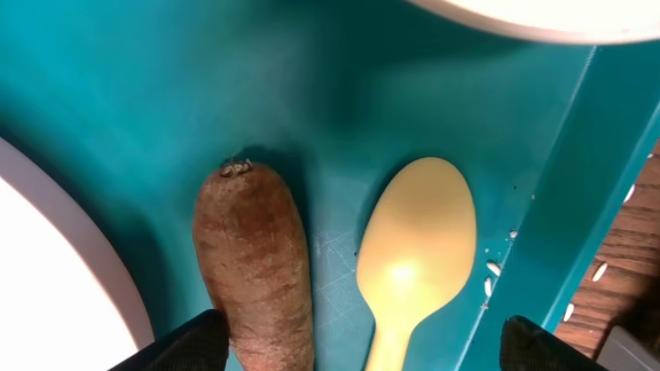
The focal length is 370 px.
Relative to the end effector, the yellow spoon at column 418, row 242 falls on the right.
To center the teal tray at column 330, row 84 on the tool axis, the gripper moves one centimetre to the left and six centimetres up.
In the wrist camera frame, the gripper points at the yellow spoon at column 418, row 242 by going up.
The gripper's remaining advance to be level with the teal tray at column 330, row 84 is three centimetres.
